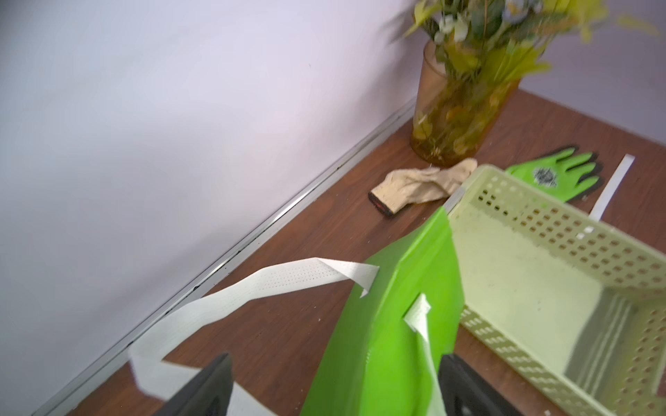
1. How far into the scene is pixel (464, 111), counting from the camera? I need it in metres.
0.412 m.
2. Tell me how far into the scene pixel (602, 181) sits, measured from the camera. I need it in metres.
0.430 m.
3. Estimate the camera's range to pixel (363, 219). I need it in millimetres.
443 mm.
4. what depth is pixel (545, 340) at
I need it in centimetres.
33.5 cm.
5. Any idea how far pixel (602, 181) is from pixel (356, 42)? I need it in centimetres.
50.3 cm.
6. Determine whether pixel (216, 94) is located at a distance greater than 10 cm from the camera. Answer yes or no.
Yes.
